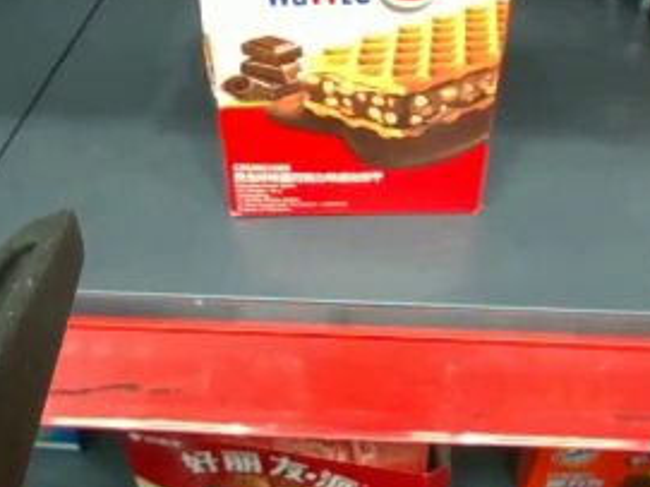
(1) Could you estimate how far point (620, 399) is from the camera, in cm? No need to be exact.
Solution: Estimated at 25 centimeters.
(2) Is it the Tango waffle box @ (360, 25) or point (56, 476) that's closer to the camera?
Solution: The Tango waffle box @ (360, 25) is nearer.
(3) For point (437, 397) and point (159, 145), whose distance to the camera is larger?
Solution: point (159, 145)
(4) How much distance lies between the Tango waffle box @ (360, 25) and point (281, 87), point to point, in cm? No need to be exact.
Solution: approx 3 centimeters
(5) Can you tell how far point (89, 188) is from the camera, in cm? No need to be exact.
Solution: Somewhere near 30 centimeters.
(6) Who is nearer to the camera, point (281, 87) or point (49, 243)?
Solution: Going with point (49, 243).
